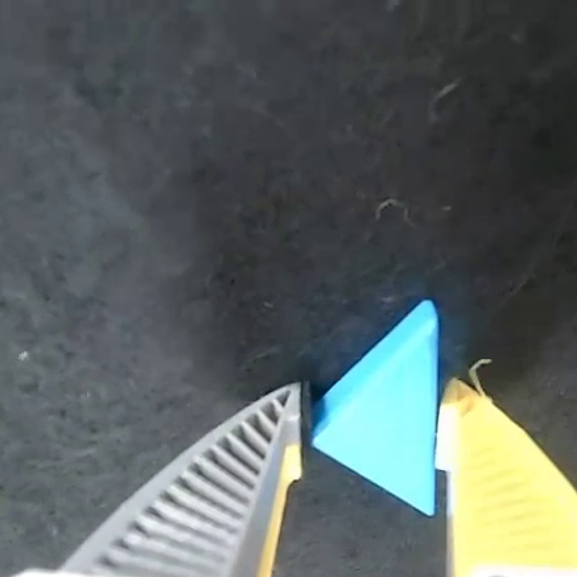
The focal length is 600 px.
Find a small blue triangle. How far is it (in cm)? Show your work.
Pixel: (387, 411)
Endpoints: (314, 404), (437, 408)
Span in the image = √((437 − 314)² + (408 − 404)²) = 123 px
Physical span ≈ 2.7 cm
Depth = focal length × physical span / span in the image = 600 × 2.7 / 123 = 13.2 cm
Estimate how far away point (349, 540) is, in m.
0.15
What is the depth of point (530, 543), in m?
0.09
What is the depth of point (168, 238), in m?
0.11
